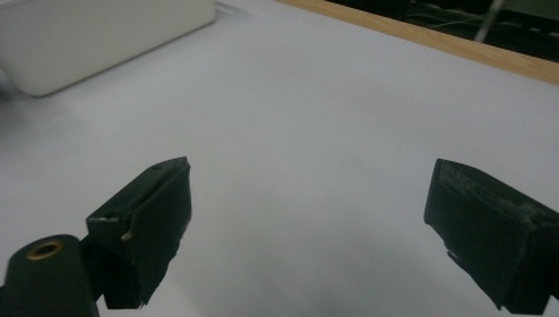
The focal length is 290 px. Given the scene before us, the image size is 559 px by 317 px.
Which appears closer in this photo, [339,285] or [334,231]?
[339,285]

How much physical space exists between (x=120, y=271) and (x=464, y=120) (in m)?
0.31

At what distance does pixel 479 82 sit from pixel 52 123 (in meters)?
0.46

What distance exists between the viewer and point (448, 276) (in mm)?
180

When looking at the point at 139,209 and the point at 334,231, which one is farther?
the point at 334,231

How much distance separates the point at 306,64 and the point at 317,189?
18.6cm

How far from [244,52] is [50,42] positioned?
8.13 inches

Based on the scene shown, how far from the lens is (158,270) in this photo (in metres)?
0.07

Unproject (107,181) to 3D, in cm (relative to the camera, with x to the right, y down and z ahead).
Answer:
(-14.3, 2.0, 23.7)

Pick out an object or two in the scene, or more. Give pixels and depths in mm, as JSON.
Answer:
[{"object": "bin", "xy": [98, 33], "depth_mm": 319}]

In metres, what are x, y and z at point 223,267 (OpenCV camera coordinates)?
(-0.036, 0.072, 0.188)

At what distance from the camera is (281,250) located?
19.5cm

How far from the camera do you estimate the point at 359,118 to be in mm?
281

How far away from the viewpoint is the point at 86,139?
0.891 feet

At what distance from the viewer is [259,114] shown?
28.9 cm

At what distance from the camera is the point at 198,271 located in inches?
7.34

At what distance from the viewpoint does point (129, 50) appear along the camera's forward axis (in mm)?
356

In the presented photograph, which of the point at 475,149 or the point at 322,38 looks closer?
the point at 475,149
